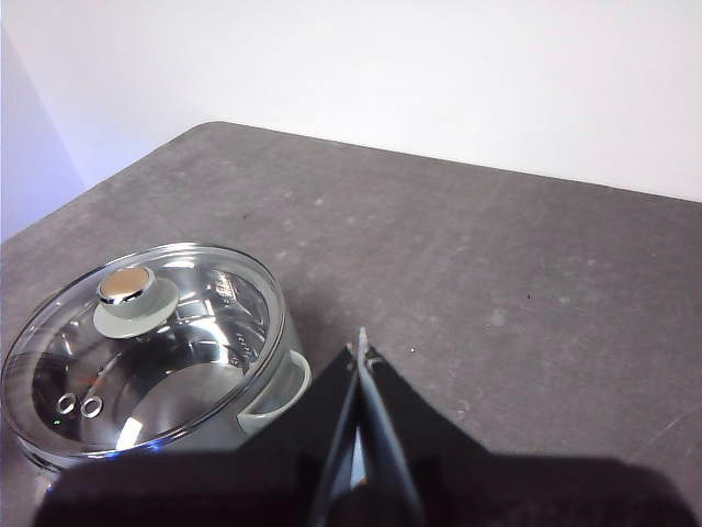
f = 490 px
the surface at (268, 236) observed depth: 74.6 centimeters
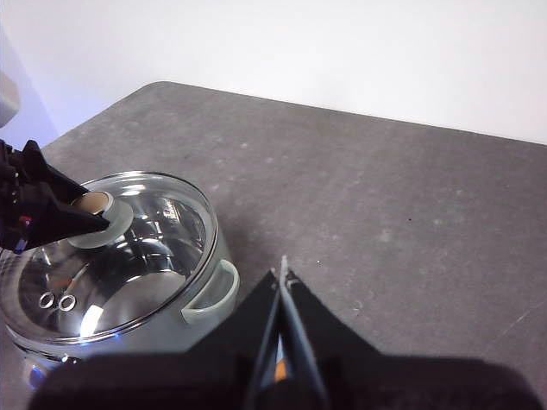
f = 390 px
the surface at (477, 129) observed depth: 75.5 centimeters
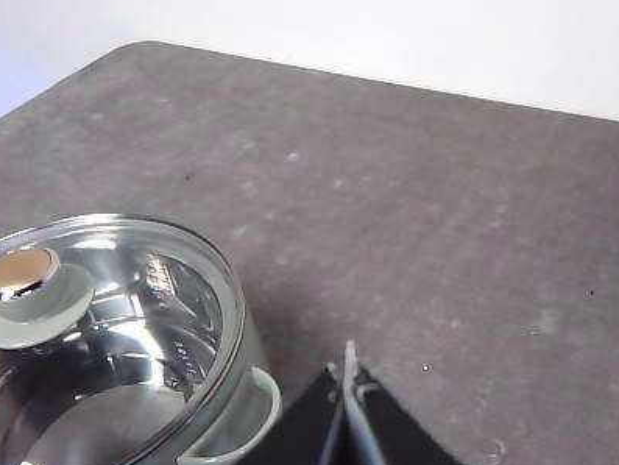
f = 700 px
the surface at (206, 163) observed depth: 82.0 centimeters
